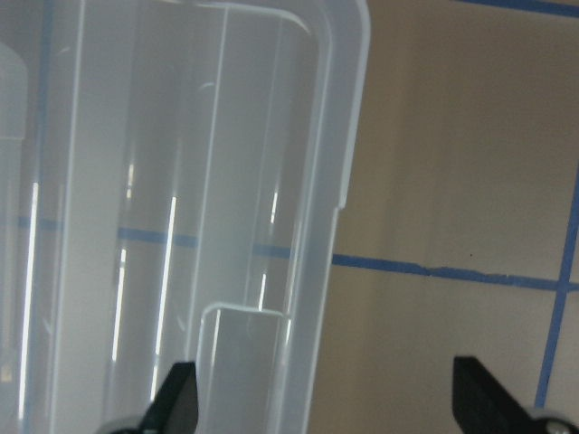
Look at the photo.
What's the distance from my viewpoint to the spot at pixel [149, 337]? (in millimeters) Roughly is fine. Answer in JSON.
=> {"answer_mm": 384}
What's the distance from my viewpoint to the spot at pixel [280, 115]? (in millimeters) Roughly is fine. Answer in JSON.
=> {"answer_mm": 364}
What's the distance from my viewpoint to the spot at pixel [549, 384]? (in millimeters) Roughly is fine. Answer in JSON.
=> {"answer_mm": 389}
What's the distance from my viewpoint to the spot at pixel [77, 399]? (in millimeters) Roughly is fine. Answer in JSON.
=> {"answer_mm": 390}
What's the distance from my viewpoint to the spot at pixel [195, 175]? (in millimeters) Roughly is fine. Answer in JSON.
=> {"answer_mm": 369}
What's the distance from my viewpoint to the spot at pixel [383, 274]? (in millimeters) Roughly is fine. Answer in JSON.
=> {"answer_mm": 378}
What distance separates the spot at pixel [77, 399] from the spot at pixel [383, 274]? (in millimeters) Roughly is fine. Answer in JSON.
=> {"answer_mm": 308}
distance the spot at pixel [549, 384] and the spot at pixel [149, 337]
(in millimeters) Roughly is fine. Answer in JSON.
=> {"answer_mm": 375}
